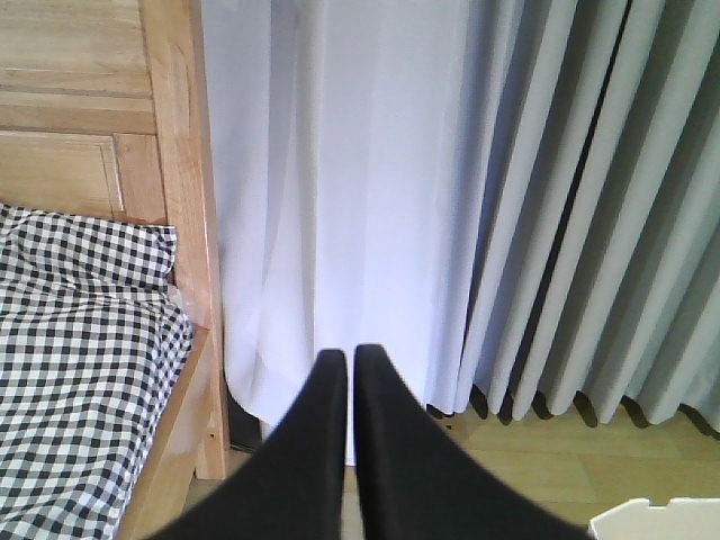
Is the surface at (65,348) less than 1000 millimetres out from the lens? Answer: Yes
With the surface at (298,514) as zero, what's the depth of the surface at (624,200)? Answer: 1025 millimetres
Camera-to-surface at (259,236) range? Answer: 1009 millimetres
How far off is the surface at (430,289) from whoever took this picture? Answer: 1028 millimetres
How far are the surface at (413,78) and the surface at (430,289) from each other? Answer: 378 millimetres
Is the surface at (413,78) nearer to the camera than the surface at (411,351), or the other way round? Answer: The surface at (413,78)
Estimate the true distance between the surface at (65,348) and the surface at (259,236). Answer: 389 millimetres
